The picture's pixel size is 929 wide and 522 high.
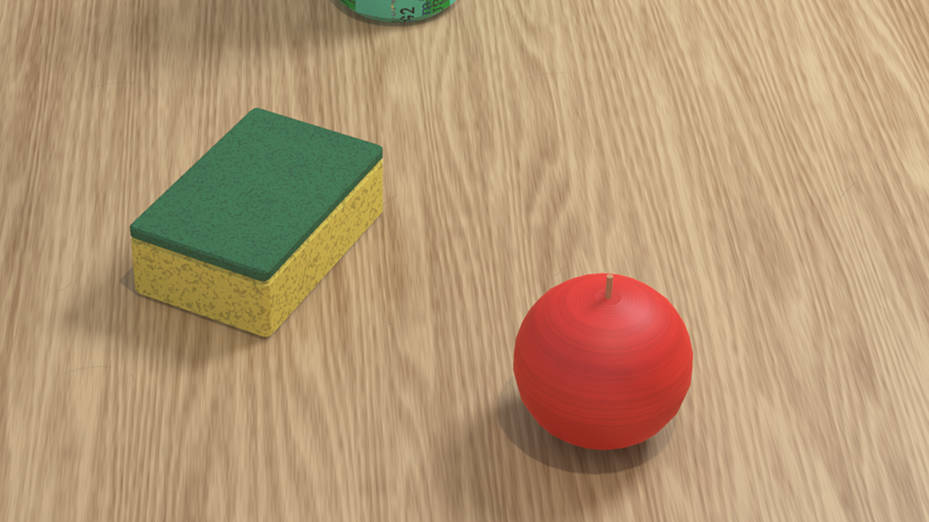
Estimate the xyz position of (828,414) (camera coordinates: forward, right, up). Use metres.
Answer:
(0.868, 0.148, -0.062)

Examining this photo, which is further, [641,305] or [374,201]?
[374,201]

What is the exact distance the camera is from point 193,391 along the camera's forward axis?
87.0 cm

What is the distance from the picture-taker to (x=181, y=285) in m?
0.900

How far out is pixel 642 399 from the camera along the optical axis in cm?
81.1

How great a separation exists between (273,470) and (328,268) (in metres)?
0.125

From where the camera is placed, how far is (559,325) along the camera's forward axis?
81.5cm

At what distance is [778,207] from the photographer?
3.212 ft

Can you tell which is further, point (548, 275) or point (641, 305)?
point (548, 275)

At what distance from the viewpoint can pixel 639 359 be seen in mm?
808

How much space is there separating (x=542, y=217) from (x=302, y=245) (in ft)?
0.412

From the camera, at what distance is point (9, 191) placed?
0.975 metres

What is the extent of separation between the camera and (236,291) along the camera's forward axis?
887 mm

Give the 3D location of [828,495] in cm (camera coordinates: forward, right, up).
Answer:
(83.0, 14.2, -9.1)

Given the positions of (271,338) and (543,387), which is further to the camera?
(271,338)

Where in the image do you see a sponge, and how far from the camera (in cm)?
(258, 220), 90.1 cm

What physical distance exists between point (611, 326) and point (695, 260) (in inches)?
5.77

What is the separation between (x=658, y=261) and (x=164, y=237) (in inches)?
8.61
